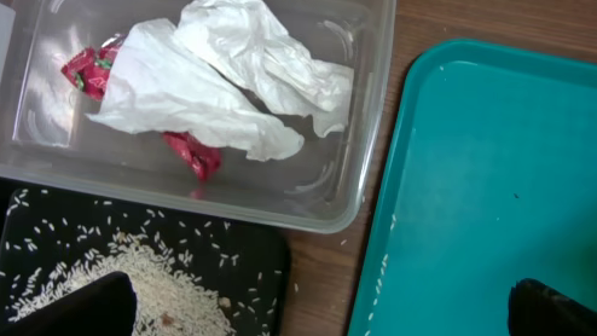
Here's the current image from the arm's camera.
Operator: i need the depth for the spot at pixel column 305, row 103
Round it.
Robot: roughly 31 centimeters
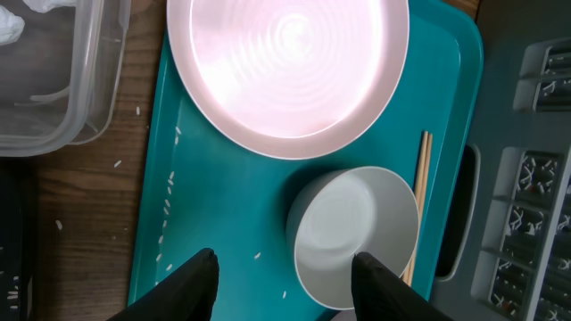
Operator: i need the depth for the spot at pixel column 361, row 288
Round it.
Robot: roughly 8 centimeters
